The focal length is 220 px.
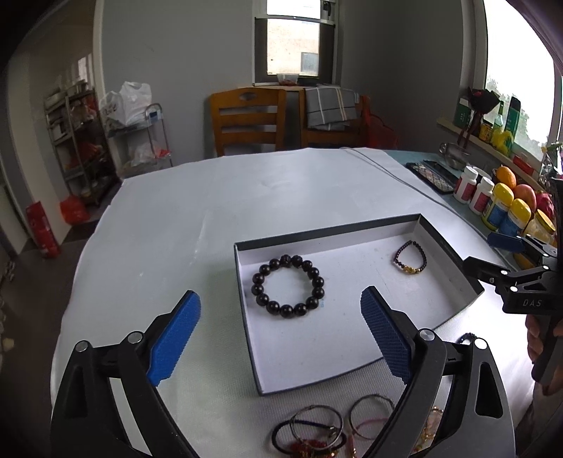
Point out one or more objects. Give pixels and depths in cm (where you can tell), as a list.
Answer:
- shallow box (447, 255): 25.0 cm
- dark red bracelet (410, 258)
- white cloth (246, 197): 39.4 cm

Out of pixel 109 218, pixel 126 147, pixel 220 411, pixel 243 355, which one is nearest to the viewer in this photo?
pixel 220 411

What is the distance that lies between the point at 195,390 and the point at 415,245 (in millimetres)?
353

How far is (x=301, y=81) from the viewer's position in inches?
41.27

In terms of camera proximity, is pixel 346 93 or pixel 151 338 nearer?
pixel 151 338

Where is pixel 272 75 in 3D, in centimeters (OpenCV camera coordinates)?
(-5.3, -94.8, 106.0)

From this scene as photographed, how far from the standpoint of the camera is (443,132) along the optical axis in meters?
0.775

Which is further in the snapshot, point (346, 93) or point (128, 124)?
point (346, 93)

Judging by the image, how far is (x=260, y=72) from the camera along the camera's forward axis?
1.029 m

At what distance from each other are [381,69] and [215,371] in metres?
1.529

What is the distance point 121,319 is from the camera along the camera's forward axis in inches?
7.92

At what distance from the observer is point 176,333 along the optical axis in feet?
0.264

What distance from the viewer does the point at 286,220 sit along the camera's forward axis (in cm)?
34.6

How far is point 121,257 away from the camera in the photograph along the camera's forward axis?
27.5cm

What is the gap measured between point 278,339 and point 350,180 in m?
0.372

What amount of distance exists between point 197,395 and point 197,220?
0.269 meters

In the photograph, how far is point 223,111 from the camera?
41.03 inches

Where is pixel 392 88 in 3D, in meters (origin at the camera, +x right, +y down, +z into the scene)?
(0.680, -0.885, 0.987)
